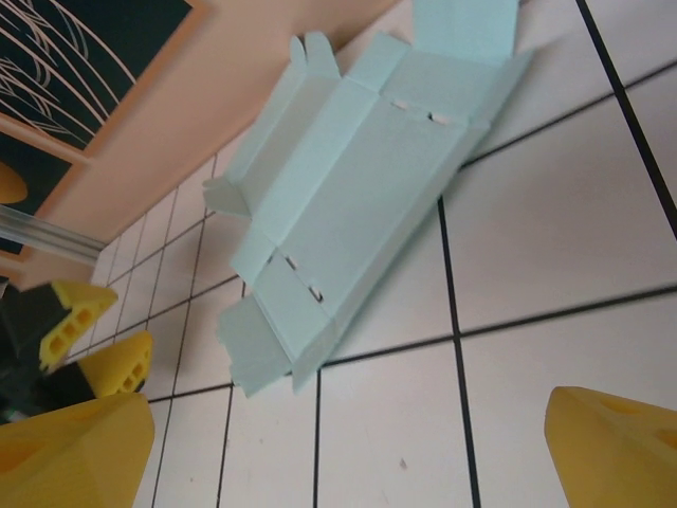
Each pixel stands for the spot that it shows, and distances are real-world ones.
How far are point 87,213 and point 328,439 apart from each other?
67.9cm

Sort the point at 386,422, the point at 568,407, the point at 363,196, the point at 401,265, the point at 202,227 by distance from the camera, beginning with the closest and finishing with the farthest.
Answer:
the point at 568,407 → the point at 386,422 → the point at 401,265 → the point at 363,196 → the point at 202,227

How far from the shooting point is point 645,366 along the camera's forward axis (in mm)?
154

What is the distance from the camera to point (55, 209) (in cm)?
72.6

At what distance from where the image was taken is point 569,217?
0.19 meters

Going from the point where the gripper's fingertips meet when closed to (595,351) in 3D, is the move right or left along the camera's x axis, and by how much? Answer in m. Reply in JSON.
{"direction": "right", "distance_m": 0.102}

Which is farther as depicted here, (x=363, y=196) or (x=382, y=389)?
(x=363, y=196)

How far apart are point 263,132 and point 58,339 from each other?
0.925 feet

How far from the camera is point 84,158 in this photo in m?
0.60

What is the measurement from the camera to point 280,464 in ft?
0.88

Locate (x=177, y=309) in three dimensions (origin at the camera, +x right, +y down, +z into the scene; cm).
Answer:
(-17.6, 5.6, 45.6)

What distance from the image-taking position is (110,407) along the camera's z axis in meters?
0.08

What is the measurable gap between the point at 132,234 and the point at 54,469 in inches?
26.53

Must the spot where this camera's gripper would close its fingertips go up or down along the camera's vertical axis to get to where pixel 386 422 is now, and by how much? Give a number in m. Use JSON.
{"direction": "down", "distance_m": 0.054}

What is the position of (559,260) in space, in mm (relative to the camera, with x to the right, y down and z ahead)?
(101, 1, 190)

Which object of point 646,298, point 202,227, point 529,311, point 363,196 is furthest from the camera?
point 202,227

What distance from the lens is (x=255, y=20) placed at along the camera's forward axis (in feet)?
1.34

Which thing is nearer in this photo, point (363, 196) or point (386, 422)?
point (386, 422)

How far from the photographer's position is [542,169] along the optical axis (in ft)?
0.69

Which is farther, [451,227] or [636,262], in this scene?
[451,227]

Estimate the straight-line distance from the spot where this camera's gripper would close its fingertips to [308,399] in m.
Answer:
0.19

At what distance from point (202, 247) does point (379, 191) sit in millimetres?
252

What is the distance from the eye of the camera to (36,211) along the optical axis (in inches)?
28.80

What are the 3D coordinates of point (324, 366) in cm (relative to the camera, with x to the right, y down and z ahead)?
(-0.9, 7.0, 27.1)

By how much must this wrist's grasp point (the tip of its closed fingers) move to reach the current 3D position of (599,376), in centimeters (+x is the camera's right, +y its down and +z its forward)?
(10.1, 1.2, 7.1)

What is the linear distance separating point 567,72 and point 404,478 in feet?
0.74

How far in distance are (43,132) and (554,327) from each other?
655mm
